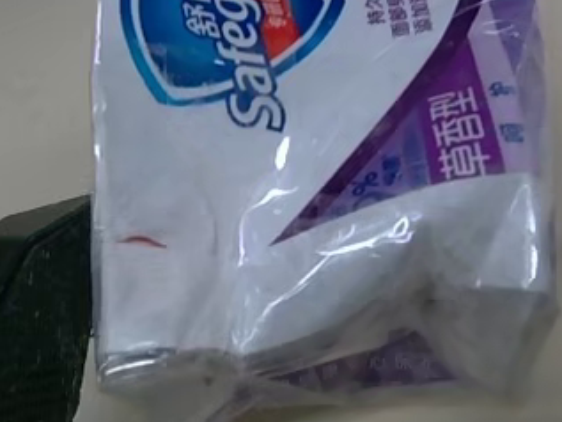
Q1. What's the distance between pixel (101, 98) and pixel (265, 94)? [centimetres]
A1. 2.1 centimetres

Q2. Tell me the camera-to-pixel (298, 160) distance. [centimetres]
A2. 8.2 centimetres

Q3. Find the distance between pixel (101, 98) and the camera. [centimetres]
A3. 8.7 centimetres

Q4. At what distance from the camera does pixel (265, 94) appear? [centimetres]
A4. 8.6 centimetres

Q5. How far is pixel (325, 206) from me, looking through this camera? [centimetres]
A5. 7.8 centimetres

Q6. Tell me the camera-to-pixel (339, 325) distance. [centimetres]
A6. 7.5 centimetres

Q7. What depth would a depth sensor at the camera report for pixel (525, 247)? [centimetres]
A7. 7.5 centimetres

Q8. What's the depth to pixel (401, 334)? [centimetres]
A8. 8.5 centimetres

